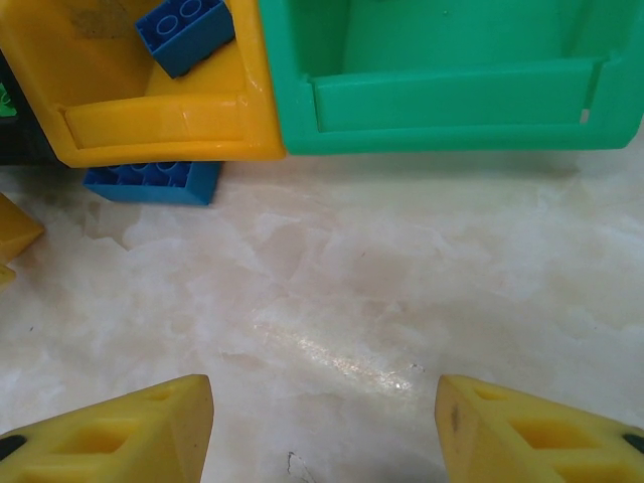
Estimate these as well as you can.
(1) Does the ray from the fingers go within 0.04 meters of the blue lego? Reply YES or NO.
Solution: NO
(2) Which way is the green bin located at <453, 96> from the gripper, left or right? Reply in plain English.
Solution: Hmm, right.
(3) What's the offset between my fingertips and the orange-yellow bin located at <162, 121>, per axis of my own frame? Reply in plain English.
Solution: 0.069 meters to the left, 0.047 meters up and 0.109 meters forward from the fingertips.
(4) How deep is the blue lego relative to the fingertips, in the gripper's pointing direction? Reply in plain English.
Solution: The blue lego: 0.120 meters.
